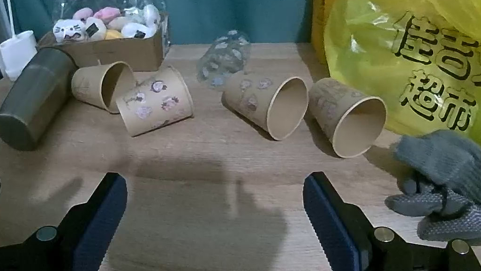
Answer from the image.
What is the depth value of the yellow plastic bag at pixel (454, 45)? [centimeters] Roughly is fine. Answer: around 25 cm
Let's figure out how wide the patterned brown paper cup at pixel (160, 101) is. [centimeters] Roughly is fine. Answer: around 6 cm
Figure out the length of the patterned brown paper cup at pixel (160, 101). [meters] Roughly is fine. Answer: around 0.08 m
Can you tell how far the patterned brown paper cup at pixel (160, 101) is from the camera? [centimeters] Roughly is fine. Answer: around 33 cm
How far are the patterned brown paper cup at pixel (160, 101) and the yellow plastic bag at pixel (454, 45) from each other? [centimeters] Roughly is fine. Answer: around 36 cm
